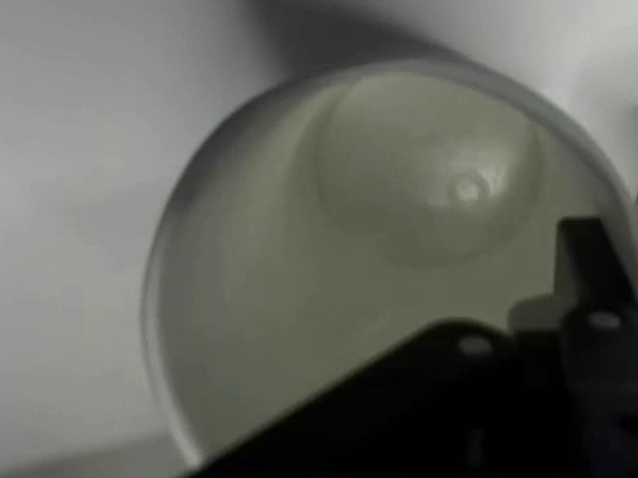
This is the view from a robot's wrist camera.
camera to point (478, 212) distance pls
0.217 m
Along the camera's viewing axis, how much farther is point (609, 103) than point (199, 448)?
0.102 m
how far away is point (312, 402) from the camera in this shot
0.111 m
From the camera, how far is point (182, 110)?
0.273 m
